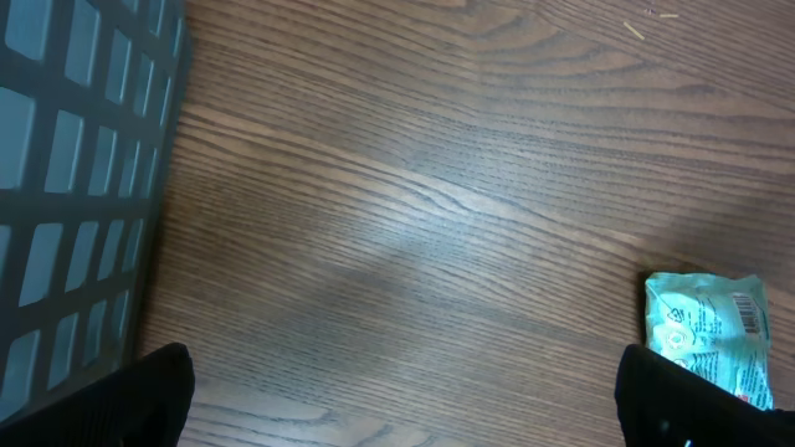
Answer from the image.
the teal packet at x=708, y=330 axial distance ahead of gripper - 12 cm
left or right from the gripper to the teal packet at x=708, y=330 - right
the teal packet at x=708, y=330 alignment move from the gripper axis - 19 cm right; 9 cm down
